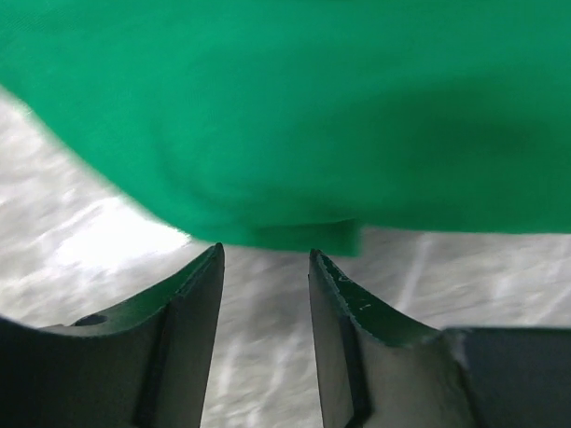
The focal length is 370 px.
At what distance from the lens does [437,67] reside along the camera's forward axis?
0.535 ft

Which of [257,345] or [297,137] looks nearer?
[297,137]

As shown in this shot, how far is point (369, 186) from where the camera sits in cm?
17.6

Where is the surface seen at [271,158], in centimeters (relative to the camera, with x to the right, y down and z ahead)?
(-0.7, -2.6, 17.0)

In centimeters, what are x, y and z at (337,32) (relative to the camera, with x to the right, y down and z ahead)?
(2.2, -7.8, 15.6)

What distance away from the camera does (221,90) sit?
0.160 metres

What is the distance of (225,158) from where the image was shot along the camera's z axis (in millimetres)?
169

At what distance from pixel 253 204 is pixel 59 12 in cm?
11.4

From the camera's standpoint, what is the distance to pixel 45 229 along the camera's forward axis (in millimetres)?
173

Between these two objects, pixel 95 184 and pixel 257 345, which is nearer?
pixel 95 184

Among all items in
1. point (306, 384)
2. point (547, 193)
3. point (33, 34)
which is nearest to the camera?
point (33, 34)

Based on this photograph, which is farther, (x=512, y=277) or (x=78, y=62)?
(x=512, y=277)

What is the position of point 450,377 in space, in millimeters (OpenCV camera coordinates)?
(16, 15, 34)

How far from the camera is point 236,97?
162 millimetres

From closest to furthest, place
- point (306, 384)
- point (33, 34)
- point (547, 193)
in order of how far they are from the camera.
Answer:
point (33, 34) < point (547, 193) < point (306, 384)

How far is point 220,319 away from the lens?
192 millimetres

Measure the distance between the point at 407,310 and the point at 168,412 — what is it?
149mm

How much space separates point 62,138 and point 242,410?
17.2 centimetres

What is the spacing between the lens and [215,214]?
174 millimetres

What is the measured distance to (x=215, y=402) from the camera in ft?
0.673

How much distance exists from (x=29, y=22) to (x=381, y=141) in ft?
0.524

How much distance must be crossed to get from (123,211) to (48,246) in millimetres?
42

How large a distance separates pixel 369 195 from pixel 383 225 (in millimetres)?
18
